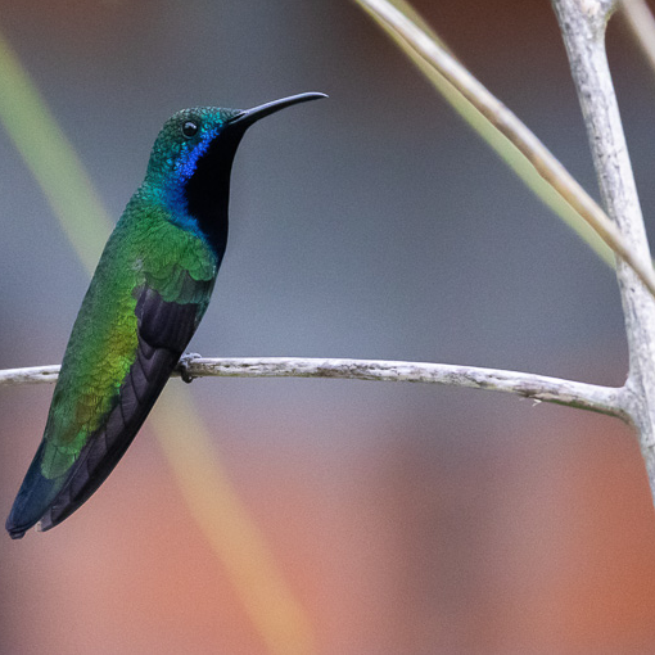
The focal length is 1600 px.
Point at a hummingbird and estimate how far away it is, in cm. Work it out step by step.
Pixel: (136, 312)
Edge pixels: (21, 536), (225, 108)
Apparent span = sqrt((225 - 21)^2 + (536 - 108)^2) = 474 px
Real span ≈ 9.9 cm
Distance from the camera = focal length * real span / apparent span = 1600 * 9.9 / 474 = 33.4 cm
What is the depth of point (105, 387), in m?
0.310
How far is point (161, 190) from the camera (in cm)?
37.7
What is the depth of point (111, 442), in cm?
29.7
